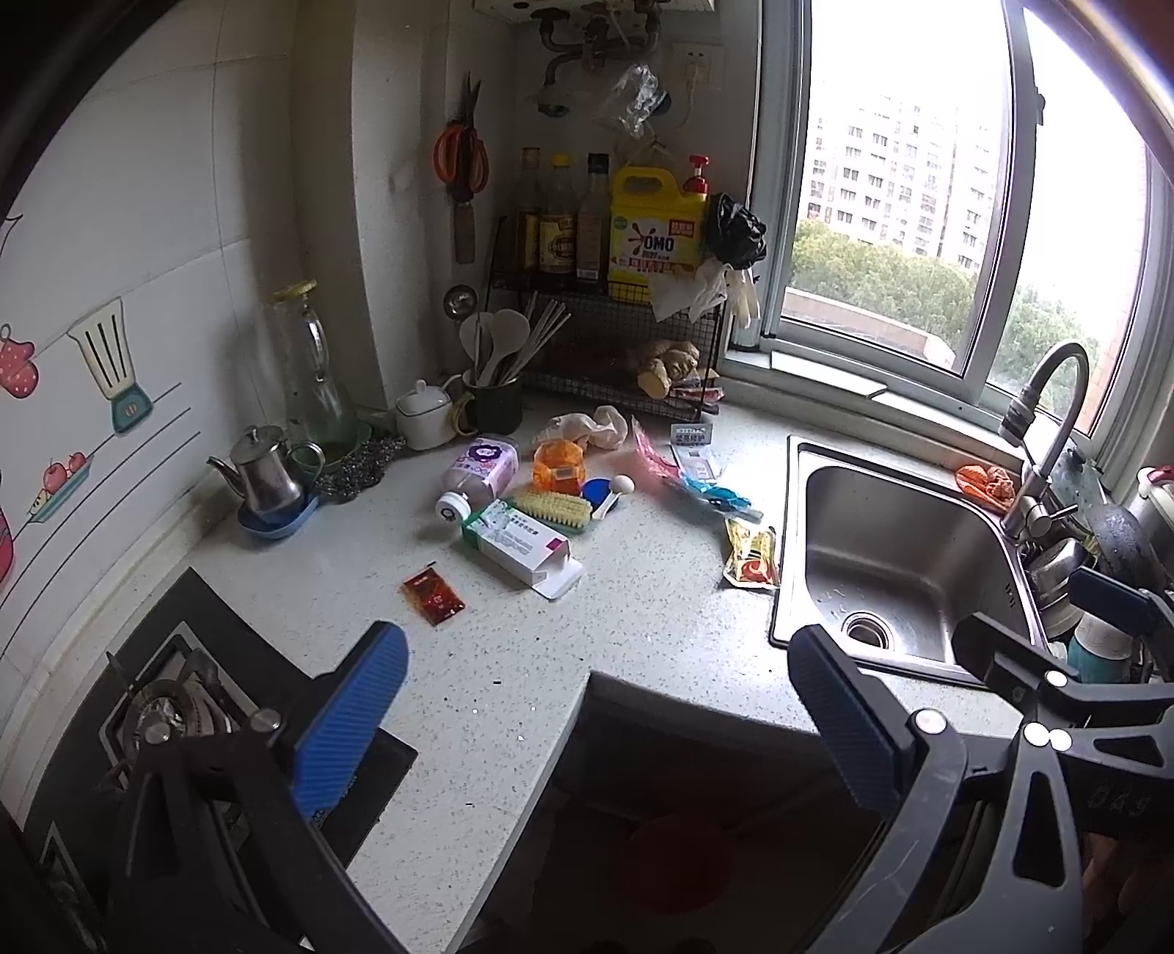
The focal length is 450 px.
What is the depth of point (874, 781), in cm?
6.3
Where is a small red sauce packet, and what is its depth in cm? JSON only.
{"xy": [434, 595], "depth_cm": 41.1}
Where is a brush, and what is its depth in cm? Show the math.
Position in the image: (551, 507)
Edges: (517, 490), (588, 523)
Apparent size = √((588 − 517)² + (523 − 490)²) = 78 px
Actual size ≈ 8.9 cm
Depth = focal length × actual size ÷ apparent size = 450 × 8.9 ÷ 78 = 51.3 cm
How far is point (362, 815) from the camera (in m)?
0.24
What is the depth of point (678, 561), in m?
0.46
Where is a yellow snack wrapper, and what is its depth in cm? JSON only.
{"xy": [750, 562], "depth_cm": 45.3}
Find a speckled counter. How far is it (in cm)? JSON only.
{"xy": [624, 588], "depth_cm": 43.2}
